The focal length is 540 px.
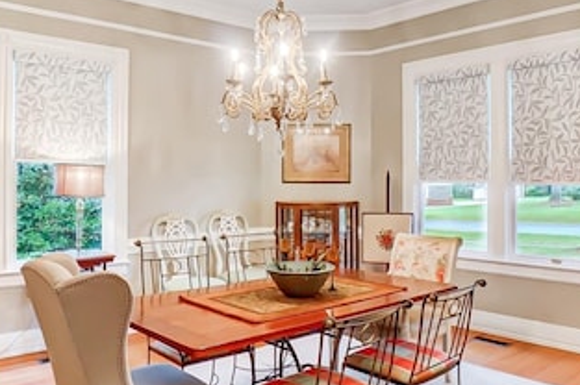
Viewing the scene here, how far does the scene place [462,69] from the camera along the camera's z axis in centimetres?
481

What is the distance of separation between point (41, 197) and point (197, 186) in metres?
1.36

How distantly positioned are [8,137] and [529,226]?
4199 millimetres

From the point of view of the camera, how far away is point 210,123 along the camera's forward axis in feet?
17.5

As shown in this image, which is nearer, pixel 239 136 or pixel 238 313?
pixel 238 313

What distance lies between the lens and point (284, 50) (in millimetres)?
2997

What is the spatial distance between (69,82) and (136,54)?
653 millimetres

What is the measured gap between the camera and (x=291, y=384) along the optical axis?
96.9 inches

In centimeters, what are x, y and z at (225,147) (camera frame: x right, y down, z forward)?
(-64, -46, 544)

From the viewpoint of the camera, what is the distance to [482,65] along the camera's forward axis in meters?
4.66

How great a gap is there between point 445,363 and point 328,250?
0.84 metres

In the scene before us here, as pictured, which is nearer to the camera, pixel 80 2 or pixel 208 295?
pixel 208 295

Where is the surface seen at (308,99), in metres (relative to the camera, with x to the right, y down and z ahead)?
(0.11, -0.53, 3.04)

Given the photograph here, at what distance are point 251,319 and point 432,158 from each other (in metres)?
3.13

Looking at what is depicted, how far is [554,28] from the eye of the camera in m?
4.21

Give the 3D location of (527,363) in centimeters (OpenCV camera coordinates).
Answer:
(174, 125, 397)

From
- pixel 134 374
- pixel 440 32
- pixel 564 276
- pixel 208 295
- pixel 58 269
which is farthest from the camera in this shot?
pixel 440 32

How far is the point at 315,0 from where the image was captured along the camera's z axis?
201 inches

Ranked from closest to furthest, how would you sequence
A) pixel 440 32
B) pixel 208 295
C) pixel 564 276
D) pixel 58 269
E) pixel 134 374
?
1. pixel 58 269
2. pixel 134 374
3. pixel 208 295
4. pixel 564 276
5. pixel 440 32

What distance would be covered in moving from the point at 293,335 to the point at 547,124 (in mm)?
3026

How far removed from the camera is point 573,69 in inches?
162

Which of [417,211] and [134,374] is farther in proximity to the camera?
[417,211]

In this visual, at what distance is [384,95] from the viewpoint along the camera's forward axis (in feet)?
17.8
